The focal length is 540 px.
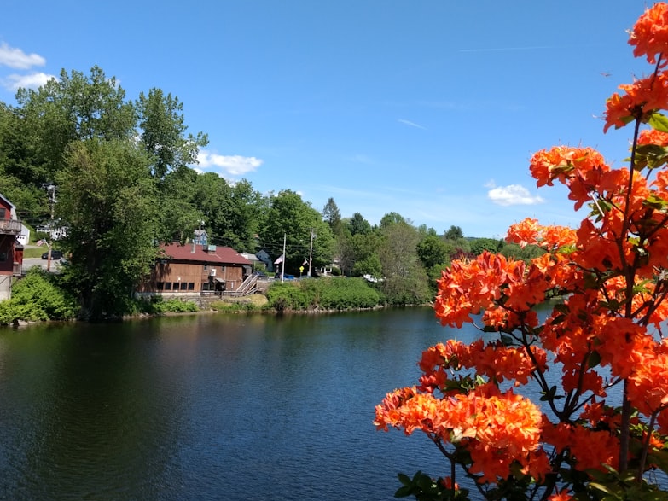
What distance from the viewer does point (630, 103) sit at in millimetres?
3311

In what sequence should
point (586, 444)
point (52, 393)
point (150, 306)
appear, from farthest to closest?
point (150, 306) > point (52, 393) > point (586, 444)

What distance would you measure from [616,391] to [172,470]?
18.1 meters

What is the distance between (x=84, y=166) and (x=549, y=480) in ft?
116

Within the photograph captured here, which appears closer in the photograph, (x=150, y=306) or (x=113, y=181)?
(x=113, y=181)

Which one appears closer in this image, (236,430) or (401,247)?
(236,430)

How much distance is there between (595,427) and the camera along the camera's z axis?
4.32 m

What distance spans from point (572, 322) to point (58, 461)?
14.0 meters

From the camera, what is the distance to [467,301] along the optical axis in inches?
157

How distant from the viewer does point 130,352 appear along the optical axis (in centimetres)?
2695

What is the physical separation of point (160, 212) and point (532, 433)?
38.2 metres

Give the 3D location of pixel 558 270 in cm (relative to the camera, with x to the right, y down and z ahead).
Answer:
(171, 16, 414)

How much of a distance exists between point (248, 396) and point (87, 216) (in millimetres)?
20613

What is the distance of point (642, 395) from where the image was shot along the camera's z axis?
10.1 ft

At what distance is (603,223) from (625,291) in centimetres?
66

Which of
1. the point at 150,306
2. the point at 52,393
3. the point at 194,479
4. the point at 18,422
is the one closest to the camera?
the point at 194,479

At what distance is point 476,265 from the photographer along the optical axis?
4.01 metres

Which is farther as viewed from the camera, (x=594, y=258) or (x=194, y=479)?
(x=194, y=479)

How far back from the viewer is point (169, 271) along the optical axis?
46822mm

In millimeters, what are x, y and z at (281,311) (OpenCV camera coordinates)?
(-4871, 5723, 50401)

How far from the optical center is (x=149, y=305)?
41440 millimetres

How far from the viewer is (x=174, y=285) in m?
47.3

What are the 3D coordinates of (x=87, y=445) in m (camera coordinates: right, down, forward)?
(-6.87, 5.41, 15.04)
